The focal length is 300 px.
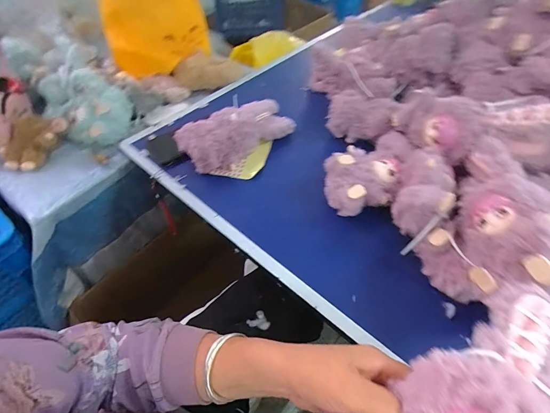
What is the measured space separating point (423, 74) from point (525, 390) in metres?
0.596

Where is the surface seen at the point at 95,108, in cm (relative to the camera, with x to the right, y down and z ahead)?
(-36.4, -19.9, 60.8)

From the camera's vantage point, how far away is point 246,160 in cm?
58.1

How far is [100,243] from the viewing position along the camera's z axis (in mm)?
635

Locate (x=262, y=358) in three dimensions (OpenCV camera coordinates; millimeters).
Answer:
(-11, 141, 279)

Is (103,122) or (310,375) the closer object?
(310,375)

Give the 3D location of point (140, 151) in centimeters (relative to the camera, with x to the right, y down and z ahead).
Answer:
(-26.1, -10.8, 58.4)

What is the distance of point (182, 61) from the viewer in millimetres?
736

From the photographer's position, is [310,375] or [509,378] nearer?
[509,378]

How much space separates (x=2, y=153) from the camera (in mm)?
568

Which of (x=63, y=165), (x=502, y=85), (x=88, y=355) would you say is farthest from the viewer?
(x=63, y=165)

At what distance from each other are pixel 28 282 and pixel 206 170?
0.406m

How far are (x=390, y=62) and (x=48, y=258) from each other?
0.795m

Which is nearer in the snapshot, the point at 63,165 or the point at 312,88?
the point at 63,165

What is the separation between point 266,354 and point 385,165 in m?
0.342

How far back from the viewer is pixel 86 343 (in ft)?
1.010

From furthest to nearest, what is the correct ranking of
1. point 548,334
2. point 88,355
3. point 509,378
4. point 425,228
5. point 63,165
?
point 63,165
point 425,228
point 88,355
point 548,334
point 509,378

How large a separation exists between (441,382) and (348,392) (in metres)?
0.068

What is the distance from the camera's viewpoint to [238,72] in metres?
0.768

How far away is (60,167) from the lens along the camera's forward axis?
59.1 cm

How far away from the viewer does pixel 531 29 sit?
0.523 meters

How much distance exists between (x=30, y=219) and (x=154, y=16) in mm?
461

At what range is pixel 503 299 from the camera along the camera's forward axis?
260mm
